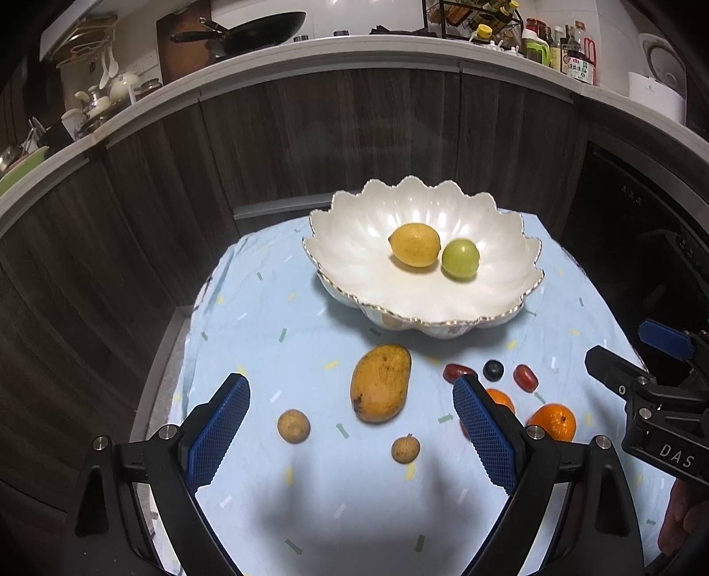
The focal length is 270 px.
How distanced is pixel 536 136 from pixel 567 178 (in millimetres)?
189

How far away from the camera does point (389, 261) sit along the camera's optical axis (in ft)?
1.170

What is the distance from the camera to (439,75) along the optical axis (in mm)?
419

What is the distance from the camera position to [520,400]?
21.2 cm

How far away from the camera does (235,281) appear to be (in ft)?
1.161

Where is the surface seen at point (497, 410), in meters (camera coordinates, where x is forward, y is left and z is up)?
(0.078, -0.050, -0.037)

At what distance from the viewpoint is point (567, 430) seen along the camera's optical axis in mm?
152

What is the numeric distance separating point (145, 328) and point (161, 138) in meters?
0.597

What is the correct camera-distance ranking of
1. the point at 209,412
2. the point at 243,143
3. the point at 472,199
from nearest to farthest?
the point at 209,412 < the point at 472,199 < the point at 243,143

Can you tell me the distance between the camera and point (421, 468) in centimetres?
18.5

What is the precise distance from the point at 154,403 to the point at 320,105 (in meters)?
1.016

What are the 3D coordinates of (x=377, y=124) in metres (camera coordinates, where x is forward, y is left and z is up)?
(0.516, -0.059, 0.395)

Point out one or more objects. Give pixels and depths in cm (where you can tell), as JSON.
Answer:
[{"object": "green fruit", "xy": [461, 258], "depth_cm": 29.8}, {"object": "white scalloped bowl", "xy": [354, 262], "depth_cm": 35.5}, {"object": "mango", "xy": [380, 383], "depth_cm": 20.9}, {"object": "blue cloth", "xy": [248, 319], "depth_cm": 30.6}, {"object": "yellow lemon", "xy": [415, 245], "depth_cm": 30.8}, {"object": "frying pan", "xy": [248, 33]}]

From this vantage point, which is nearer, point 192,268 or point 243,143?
point 243,143

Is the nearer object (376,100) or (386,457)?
(386,457)

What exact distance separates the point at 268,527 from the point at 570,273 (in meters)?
0.477

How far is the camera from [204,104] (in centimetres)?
43.6

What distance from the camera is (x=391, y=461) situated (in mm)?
193
